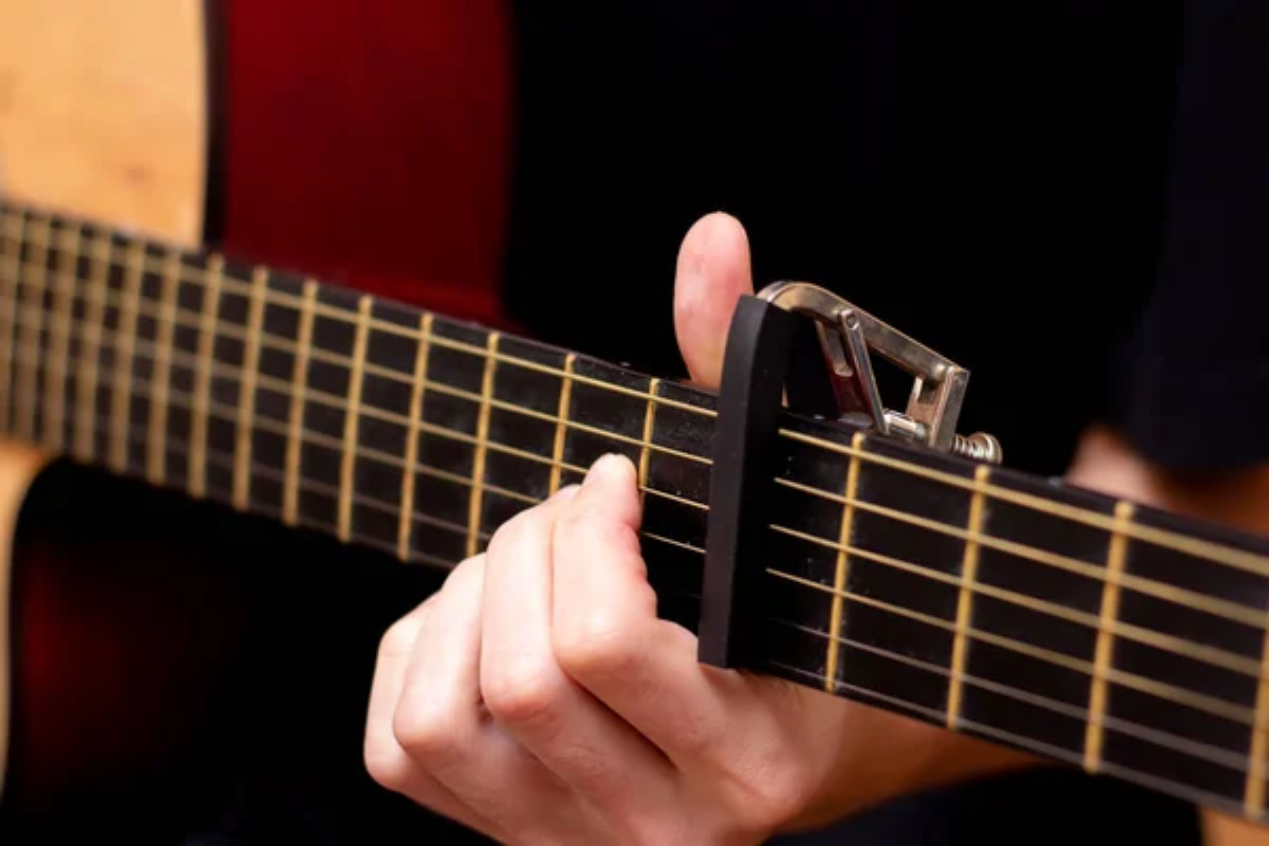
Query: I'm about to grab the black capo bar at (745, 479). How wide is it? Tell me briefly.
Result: It's about 11 millimeters across.
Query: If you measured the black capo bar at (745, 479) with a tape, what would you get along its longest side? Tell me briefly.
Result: Estimated 65 millimeters.
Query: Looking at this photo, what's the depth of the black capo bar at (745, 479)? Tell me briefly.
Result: The black capo bar at (745, 479) sits about 397 millimeters away.
